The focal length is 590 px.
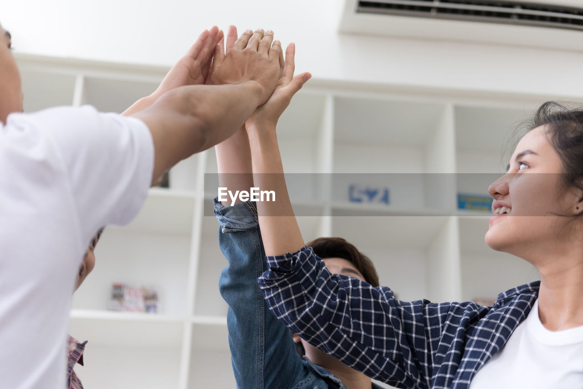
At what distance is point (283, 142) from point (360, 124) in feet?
1.26

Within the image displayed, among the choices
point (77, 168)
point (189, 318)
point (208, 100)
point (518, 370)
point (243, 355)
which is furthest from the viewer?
point (189, 318)

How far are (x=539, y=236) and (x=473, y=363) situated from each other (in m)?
0.27

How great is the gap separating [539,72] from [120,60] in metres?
1.80

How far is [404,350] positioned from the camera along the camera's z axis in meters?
1.12

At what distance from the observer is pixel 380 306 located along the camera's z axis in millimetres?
1154

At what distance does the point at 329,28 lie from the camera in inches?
102

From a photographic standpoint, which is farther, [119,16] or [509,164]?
[119,16]

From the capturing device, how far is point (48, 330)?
51 centimetres

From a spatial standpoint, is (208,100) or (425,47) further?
(425,47)

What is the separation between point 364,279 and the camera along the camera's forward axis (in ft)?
5.46

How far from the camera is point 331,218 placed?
2.36 metres

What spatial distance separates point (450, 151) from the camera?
7.96 feet

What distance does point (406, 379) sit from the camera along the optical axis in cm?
113

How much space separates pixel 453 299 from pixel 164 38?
1.59 metres

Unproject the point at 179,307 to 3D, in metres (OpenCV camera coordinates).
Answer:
(-0.47, 0.47, 2.47)

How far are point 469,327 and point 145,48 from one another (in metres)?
1.87

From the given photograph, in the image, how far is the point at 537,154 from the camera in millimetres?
1145

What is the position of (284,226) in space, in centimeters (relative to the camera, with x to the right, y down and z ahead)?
(-1, 6, 111)

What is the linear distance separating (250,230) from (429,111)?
5.28ft

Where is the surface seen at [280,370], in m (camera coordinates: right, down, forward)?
(-0.02, 0.36, 1.20)

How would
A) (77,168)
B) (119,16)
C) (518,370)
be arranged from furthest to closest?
(119,16) > (518,370) > (77,168)

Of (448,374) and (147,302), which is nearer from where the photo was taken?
(448,374)
